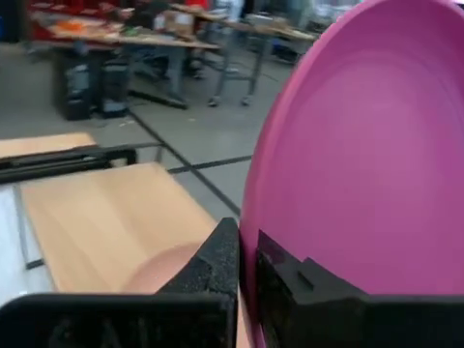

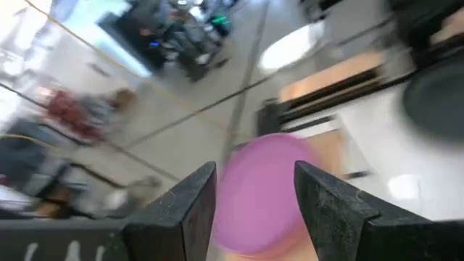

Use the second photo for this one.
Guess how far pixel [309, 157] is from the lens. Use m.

approx. 0.31 metres

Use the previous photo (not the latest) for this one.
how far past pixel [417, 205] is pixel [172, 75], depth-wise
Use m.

approx. 3.36 metres

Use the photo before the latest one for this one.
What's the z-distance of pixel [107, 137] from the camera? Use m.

approx. 2.48 metres

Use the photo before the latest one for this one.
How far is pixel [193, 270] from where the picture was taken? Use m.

approx. 0.07 metres

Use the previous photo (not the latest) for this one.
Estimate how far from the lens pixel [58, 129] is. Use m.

approx. 2.38 metres

